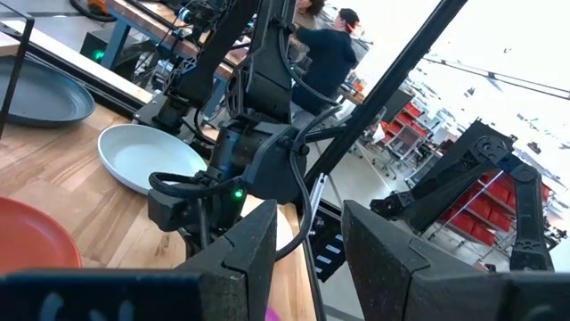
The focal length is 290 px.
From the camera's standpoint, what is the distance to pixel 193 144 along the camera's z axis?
2.153ft

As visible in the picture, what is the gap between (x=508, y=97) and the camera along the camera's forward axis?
3956 millimetres

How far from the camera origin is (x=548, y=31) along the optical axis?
3373mm

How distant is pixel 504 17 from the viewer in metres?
3.706

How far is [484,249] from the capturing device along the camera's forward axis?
12.690 ft

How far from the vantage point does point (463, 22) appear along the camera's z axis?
4.186m

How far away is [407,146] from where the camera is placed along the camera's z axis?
5082 millimetres

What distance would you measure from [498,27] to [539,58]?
657 millimetres

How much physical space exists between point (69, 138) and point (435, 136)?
505.8 cm

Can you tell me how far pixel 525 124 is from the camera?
3789mm

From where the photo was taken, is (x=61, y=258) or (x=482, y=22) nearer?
(x=61, y=258)

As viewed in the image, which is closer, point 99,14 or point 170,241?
point 170,241

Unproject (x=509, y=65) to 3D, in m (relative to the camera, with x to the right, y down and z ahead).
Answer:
(3.029, -1.320, 3.868)

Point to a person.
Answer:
(325, 53)

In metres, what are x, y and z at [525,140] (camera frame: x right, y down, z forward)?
(3.171, -0.297, 3.779)

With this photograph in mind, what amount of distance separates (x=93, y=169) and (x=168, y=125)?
8.12 inches

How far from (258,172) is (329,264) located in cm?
63.1

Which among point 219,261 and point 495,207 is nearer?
point 219,261
